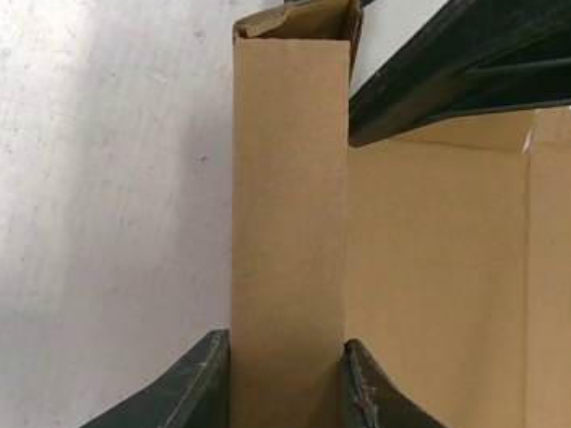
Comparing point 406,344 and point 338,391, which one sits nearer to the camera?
point 338,391

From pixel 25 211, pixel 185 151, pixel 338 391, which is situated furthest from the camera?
pixel 185 151

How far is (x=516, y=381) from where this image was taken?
21.3 centimetres

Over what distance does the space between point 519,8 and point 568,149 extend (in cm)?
9.9

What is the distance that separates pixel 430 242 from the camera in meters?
0.206

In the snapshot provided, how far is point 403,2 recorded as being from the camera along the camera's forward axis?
0.259m

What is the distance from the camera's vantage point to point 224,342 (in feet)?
0.442

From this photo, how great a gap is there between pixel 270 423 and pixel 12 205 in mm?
111

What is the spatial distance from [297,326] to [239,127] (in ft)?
0.144

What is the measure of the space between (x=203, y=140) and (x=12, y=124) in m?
0.059

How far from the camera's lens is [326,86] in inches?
5.39

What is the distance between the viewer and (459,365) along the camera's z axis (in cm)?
20.8

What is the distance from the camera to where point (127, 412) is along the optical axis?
0.309 ft

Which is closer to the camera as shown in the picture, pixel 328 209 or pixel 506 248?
pixel 328 209

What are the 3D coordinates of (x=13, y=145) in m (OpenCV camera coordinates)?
(-0.081, -0.020, 0.195)

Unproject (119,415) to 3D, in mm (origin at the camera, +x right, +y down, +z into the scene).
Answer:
(-25, 30, 93)

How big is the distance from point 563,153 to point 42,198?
16.7 cm

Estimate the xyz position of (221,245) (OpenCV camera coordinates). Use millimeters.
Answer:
(-22, 11, 219)

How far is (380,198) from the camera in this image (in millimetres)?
207

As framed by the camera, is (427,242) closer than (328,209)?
No

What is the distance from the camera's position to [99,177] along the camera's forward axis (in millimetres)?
205

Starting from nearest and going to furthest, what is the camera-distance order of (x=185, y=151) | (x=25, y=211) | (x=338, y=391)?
(x=338, y=391)
(x=25, y=211)
(x=185, y=151)

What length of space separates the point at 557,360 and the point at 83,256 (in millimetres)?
163
